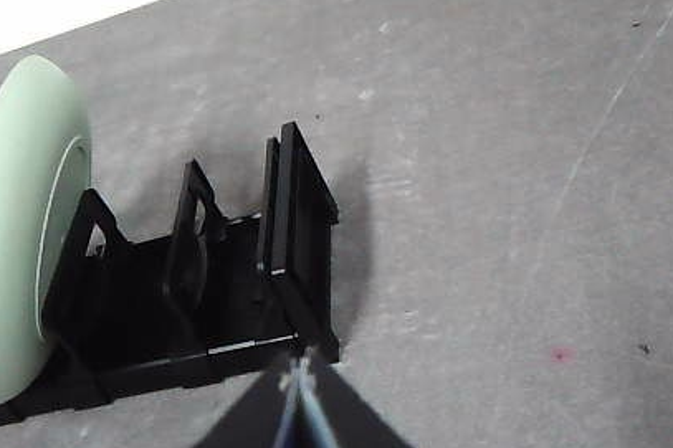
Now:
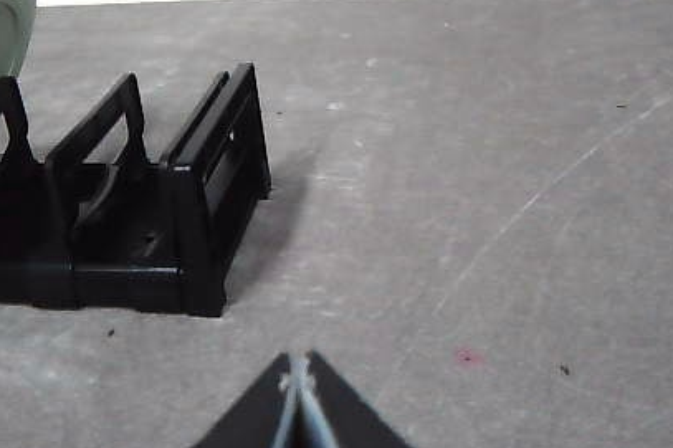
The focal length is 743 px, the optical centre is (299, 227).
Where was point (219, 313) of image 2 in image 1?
[337, 357]
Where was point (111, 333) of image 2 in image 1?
hidden
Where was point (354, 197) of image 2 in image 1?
[415, 201]
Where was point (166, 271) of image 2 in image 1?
[284, 339]
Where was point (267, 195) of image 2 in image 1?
[337, 220]
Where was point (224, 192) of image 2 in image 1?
[308, 252]
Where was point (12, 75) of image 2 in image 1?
[90, 186]
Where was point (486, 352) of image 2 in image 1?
[574, 346]
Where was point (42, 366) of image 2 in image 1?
hidden
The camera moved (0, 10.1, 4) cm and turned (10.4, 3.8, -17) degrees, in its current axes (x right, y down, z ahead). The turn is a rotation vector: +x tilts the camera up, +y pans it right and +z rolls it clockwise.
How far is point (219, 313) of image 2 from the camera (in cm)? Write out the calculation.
In image 1: (337, 357)
Lens distortion: small
Without the rotation = (337, 357) rotated by (-10.4, -3.8, 17) degrees = (227, 499)
Parallax in y = 499 − 313 = 186 px
Pixels from centre = 499 − 227 = 272 px
Depth = (focal length × move down − pixels from centre × move ahead) / parallax = (743 × 10.1 − 272 × 4) / 186 = (7504.3 − 1088) / 186 = 6416.3 / 186 = 34.5 cm
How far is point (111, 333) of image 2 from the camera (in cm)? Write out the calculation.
In image 1: hidden, so can't triangulate
Estimated depth ≈ 34.2 cm
